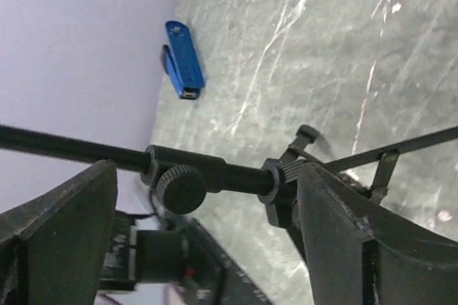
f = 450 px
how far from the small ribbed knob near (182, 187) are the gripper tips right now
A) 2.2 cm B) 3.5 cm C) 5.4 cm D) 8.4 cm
C
